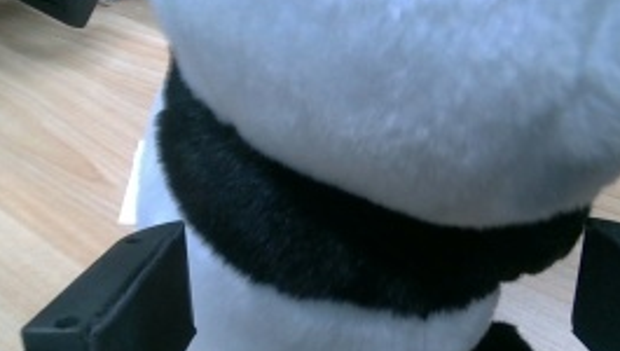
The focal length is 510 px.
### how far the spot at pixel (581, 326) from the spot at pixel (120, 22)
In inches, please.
The real-world distance between the spot at pixel (581, 326) and the spot at pixel (120, 22) is approximately 14 in.

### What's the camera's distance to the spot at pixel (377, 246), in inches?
Relative to the camera, the spot at pixel (377, 246) sits at a depth of 4 in.

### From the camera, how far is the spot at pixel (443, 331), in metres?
The spot at pixel (443, 331) sits 0.11 m from the camera.

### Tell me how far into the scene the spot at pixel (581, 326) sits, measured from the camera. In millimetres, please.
In this image, the depth of the spot at pixel (581, 326) is roughly 90 mm.

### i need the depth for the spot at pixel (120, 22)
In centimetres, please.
In this image, the depth of the spot at pixel (120, 22) is roughly 37 cm.

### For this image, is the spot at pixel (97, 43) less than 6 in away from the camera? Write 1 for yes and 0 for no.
0

